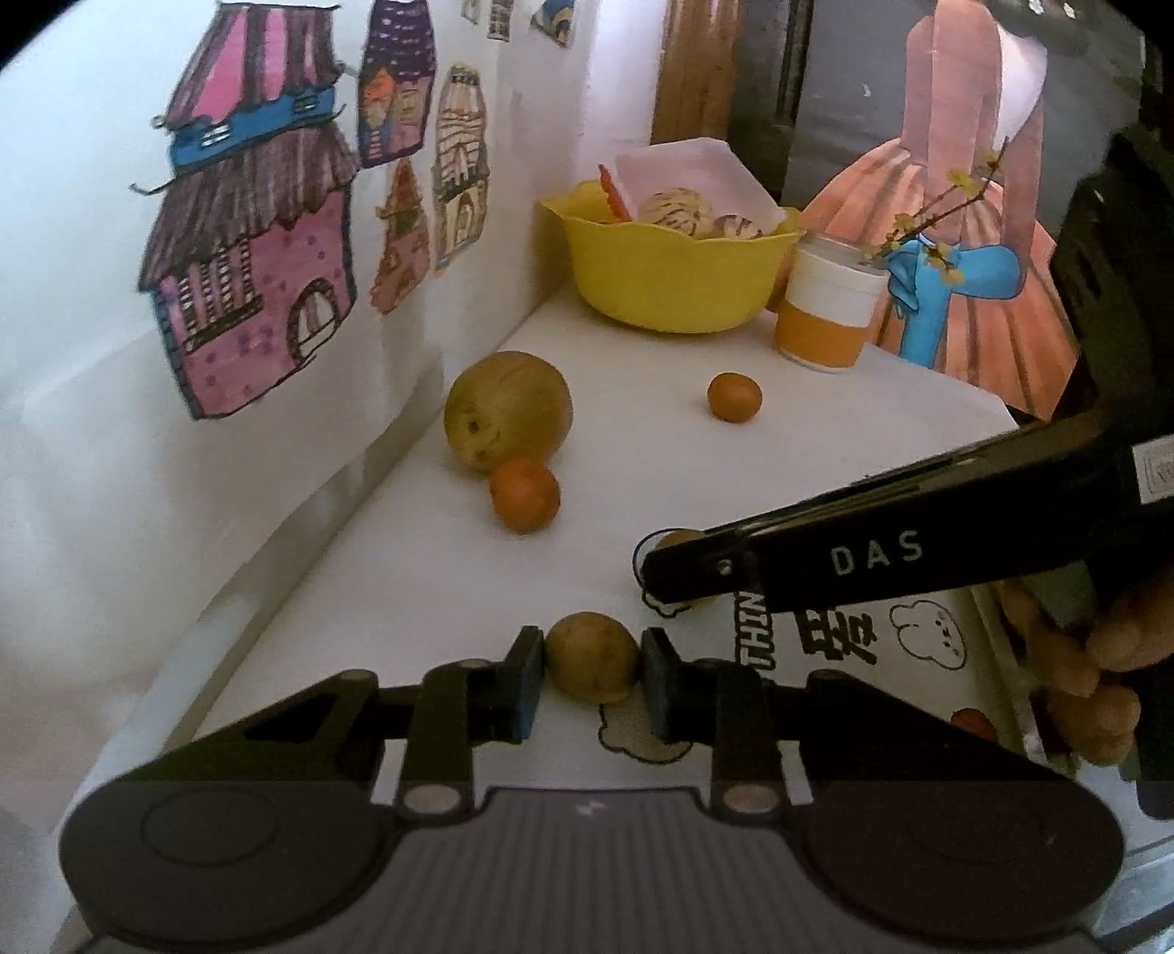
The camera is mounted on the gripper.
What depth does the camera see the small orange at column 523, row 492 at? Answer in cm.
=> 20.7 centimetres
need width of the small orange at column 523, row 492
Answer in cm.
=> 2.6 centimetres
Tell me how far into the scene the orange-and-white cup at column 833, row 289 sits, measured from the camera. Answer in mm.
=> 367 millimetres
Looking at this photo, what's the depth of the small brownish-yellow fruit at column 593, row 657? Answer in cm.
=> 14.0 centimetres
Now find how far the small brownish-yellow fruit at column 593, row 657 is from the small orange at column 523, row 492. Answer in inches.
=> 3.3 inches
